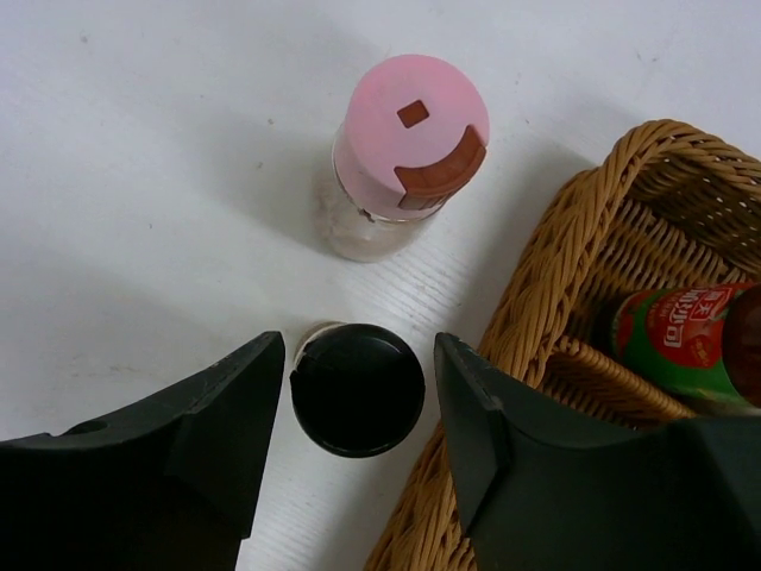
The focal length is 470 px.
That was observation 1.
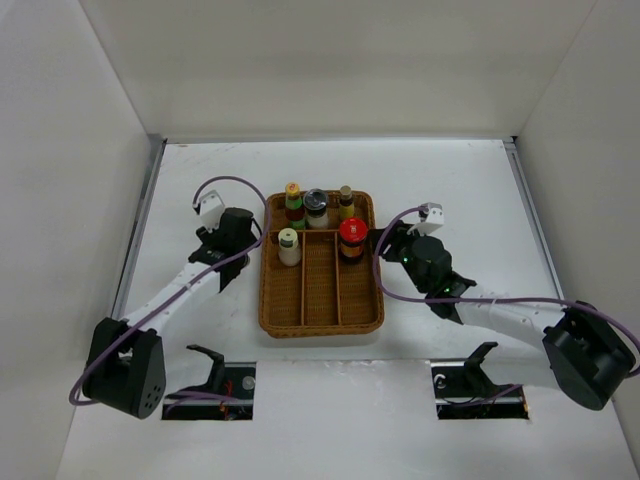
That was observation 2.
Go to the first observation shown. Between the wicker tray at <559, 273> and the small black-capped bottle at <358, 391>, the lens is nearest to the small black-capped bottle.
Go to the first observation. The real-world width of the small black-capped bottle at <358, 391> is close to 4 centimetres.
